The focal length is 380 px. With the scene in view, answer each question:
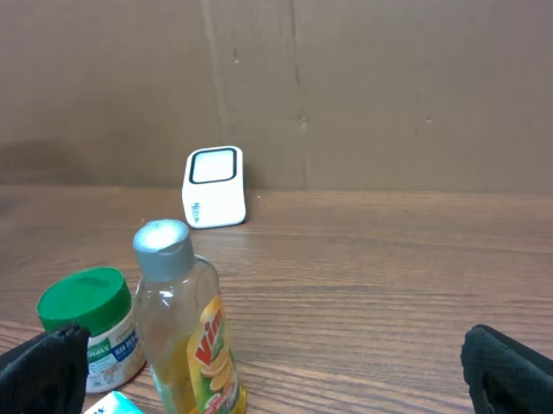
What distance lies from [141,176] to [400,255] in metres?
0.549

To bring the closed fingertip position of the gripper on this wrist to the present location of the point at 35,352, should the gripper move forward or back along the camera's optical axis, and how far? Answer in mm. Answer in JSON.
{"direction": "back", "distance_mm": 18}

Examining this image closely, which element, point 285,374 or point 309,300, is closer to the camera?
point 285,374

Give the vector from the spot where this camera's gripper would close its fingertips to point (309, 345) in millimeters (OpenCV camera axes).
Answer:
(28, 90, 239)

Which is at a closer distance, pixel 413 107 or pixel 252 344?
pixel 252 344

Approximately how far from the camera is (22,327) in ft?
1.317

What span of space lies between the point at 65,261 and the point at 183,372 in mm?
376

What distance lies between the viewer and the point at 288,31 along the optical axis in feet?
1.813

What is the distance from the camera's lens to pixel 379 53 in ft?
1.730

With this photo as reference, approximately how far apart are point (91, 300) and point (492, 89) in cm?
54.4

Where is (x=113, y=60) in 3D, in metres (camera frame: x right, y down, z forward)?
(-0.291, -0.263, 0.669)

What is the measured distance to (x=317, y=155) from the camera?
626 millimetres

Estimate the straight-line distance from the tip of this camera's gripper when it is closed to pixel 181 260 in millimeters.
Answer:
127

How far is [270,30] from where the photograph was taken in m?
0.560

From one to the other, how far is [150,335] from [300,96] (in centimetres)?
46.2

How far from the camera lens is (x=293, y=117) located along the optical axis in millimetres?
610

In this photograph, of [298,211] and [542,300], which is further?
[298,211]

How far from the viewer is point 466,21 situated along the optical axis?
1.571 feet

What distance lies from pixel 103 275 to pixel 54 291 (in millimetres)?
37

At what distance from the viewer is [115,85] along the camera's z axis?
2.269 ft

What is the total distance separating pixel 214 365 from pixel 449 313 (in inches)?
9.15

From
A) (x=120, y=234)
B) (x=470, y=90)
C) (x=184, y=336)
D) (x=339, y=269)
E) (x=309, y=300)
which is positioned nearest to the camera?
(x=184, y=336)

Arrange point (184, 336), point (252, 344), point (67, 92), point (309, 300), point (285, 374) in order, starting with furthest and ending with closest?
point (67, 92) → point (309, 300) → point (252, 344) → point (285, 374) → point (184, 336)

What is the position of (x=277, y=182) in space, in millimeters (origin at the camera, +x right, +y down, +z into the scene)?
(2, -45, 673)

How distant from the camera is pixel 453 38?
1.612 ft

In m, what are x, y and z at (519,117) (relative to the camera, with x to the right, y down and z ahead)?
(0.339, -0.125, 0.509)

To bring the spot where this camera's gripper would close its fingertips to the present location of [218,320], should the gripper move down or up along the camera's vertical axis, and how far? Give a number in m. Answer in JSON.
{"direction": "down", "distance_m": 0.036}
